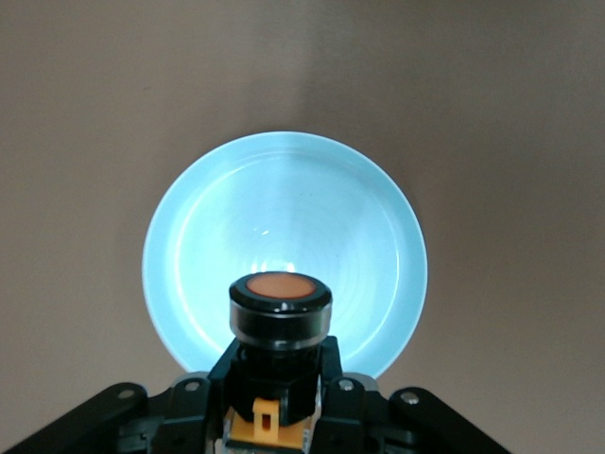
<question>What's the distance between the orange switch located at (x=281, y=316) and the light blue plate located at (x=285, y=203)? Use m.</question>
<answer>0.137</answer>
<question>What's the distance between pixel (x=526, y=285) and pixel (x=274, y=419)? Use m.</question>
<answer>0.224</answer>
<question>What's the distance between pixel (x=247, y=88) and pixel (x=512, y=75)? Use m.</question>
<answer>0.178</answer>
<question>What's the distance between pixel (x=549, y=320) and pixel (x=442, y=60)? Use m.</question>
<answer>0.200</answer>
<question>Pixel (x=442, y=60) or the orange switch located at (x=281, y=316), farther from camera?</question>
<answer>pixel (x=442, y=60)</answer>
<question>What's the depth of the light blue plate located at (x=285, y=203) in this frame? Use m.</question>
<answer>0.245</answer>
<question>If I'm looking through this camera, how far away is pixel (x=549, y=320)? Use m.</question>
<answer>0.265</answer>
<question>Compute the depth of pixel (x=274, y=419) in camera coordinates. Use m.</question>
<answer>0.115</answer>
